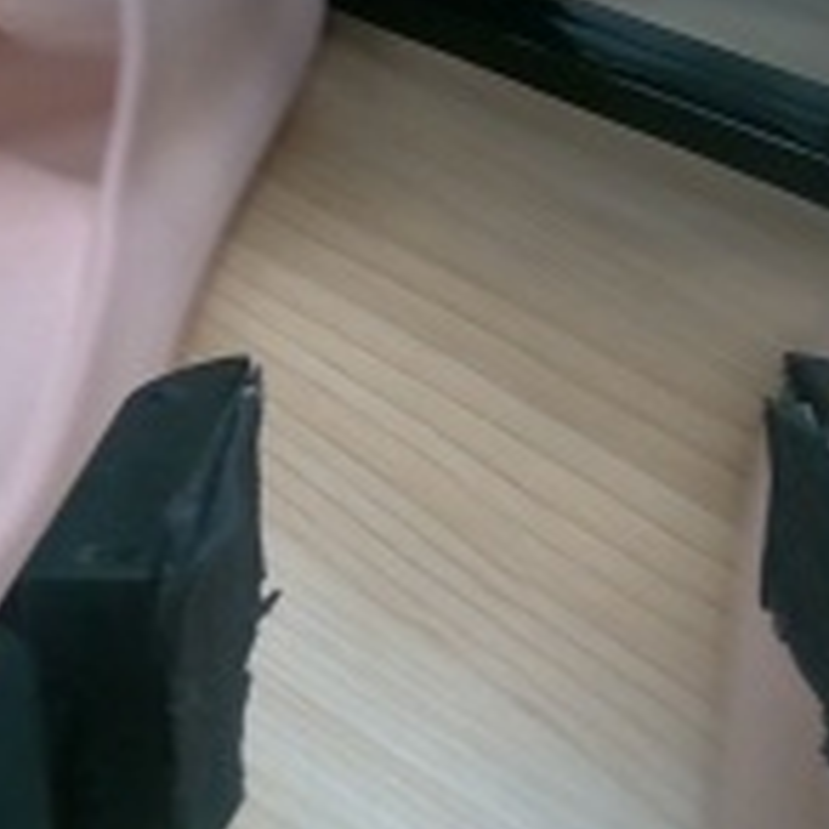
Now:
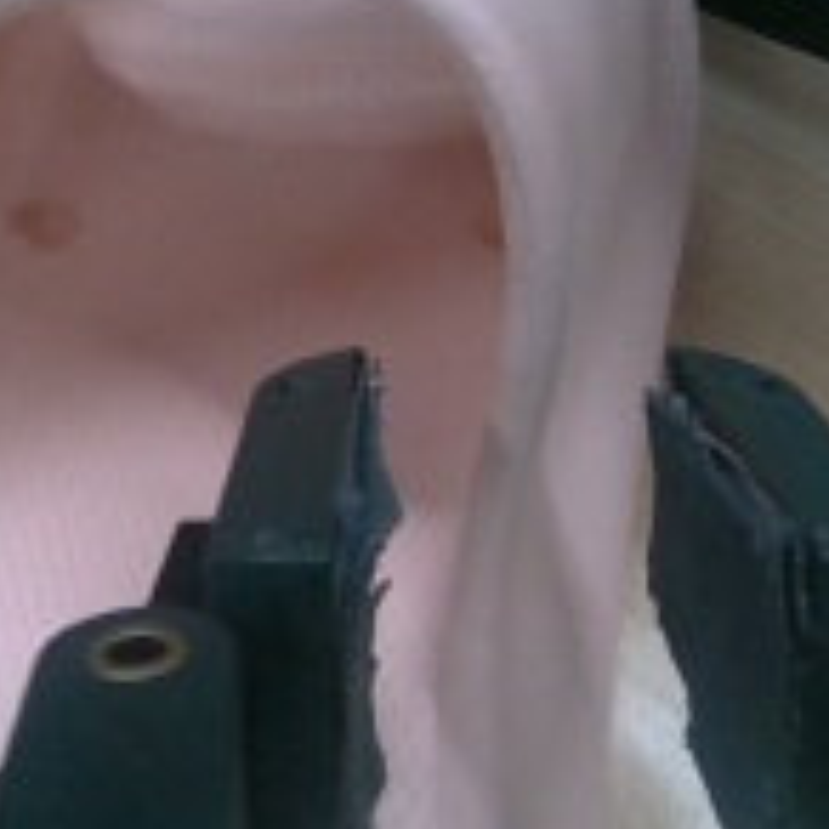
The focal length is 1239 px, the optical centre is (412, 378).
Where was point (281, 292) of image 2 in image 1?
[70, 124]
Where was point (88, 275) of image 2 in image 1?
out of view
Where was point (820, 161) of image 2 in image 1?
[396, 86]
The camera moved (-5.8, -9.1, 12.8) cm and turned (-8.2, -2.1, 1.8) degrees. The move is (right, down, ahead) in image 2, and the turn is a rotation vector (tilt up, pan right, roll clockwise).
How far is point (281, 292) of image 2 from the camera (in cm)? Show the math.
Same point in image 1: (70, 124)
Lens distortion: small
Without the rotation = (70, 124) rotated by (8.2, 2.1, -1.8) degrees = (95, -53)
Disparity in y = -53 - 292 = -345 px
Pixels from centre = -53 - 378 = -431 px
Depth = (focal length * move down - pixels from centre * move ahead) / disparity = (1239 * (-9.1) - (-431) * 12.8) / (-345) = (-11274.9 - (-5516.8)) / (-345) = -5758.1 / (-345) = 16.7 cm
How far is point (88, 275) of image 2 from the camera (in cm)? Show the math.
Same point in image 1: out of view, so can't triangulate
Depth ~ 16.7 cm
